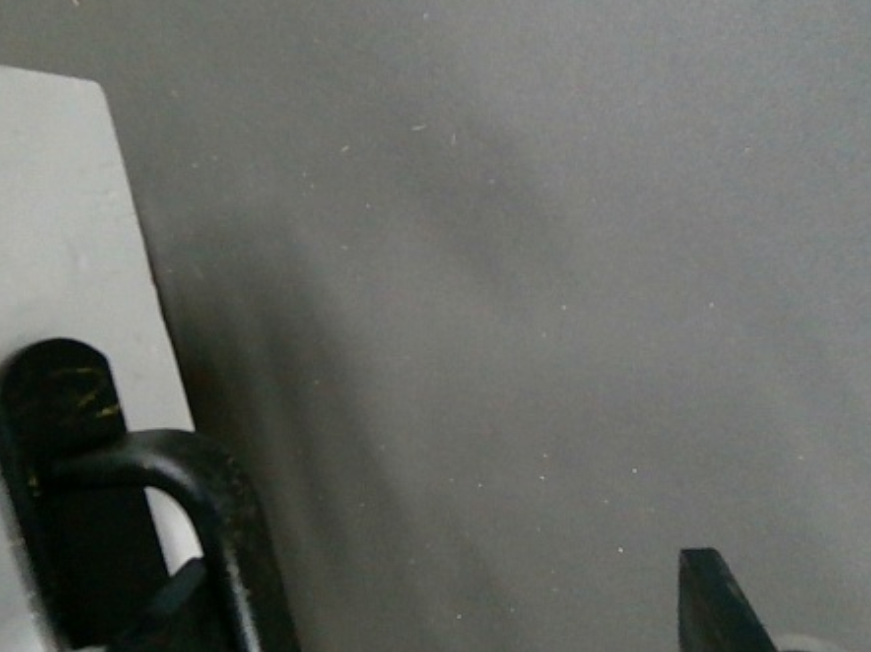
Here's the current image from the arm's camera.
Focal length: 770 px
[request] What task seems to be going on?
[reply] Probably grasping a handle.
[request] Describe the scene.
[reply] A plain grey surface dotted with small pale specks fills most of the view. On the left is a white or light grey panel with a black bar handle attached. Dark gripper fingertips show along the bottom edge, one of them by the handle.
[request] Operator question: is the black bar handle near <239, 562> on the right of the gripper?
[reply] Nope
[request] how far up or down should you move the gripper, in its own frame, to line up on the black bar handle near <239, 562>? A rough figure will do.
[reply] 2cm up
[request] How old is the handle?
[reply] I can't tell its age from the photo.
